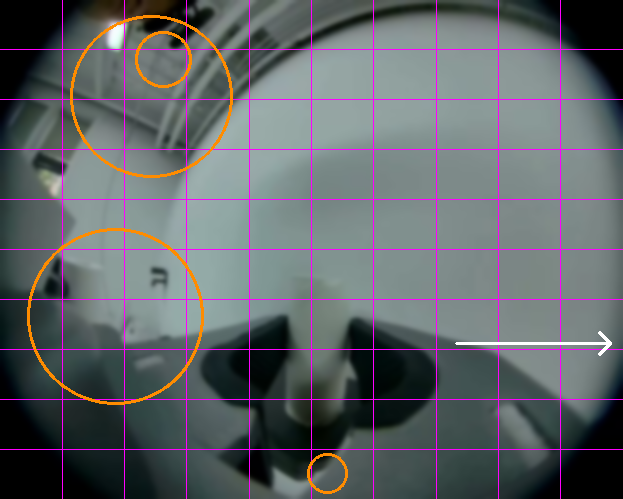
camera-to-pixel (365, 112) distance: 16 cm
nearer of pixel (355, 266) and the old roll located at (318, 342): the old roll located at (318, 342)
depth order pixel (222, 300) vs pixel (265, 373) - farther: pixel (222, 300)
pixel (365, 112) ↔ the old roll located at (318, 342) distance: 27 cm
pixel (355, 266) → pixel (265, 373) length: 11 cm
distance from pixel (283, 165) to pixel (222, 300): 26 cm
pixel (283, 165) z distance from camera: 22 cm
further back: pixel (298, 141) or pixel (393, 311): pixel (298, 141)
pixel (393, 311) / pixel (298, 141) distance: 27 cm
